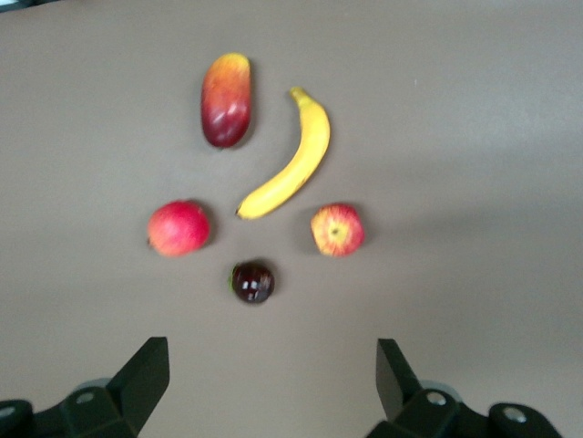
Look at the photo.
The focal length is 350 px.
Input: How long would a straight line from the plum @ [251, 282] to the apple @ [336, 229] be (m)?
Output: 0.134 meters
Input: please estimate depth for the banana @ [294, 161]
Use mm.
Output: 461 millimeters
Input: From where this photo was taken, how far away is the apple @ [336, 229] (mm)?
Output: 446 millimeters
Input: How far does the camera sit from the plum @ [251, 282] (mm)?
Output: 474 millimeters
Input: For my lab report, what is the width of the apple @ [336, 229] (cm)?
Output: 6.3 centimeters
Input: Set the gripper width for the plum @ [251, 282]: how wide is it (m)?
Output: 0.057 meters
